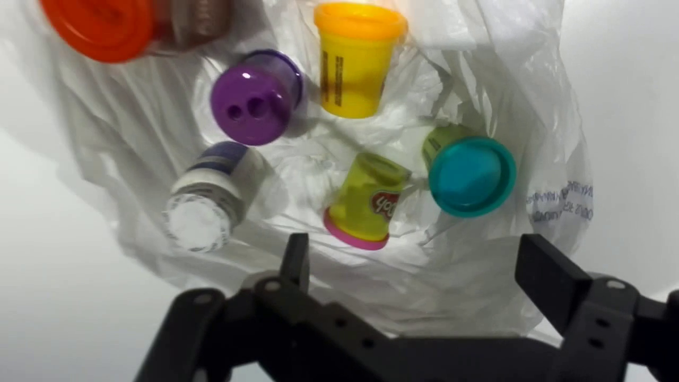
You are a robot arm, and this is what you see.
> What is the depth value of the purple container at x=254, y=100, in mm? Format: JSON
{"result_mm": 215}
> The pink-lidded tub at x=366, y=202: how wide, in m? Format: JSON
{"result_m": 0.041}
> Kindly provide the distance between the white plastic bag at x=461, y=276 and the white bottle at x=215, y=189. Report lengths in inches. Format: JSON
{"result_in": 7.5}
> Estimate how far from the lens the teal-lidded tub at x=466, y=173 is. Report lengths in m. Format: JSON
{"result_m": 0.228}
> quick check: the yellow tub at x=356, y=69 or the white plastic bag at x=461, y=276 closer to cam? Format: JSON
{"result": "yellow tub"}
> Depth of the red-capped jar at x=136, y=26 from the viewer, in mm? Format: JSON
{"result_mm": 148}
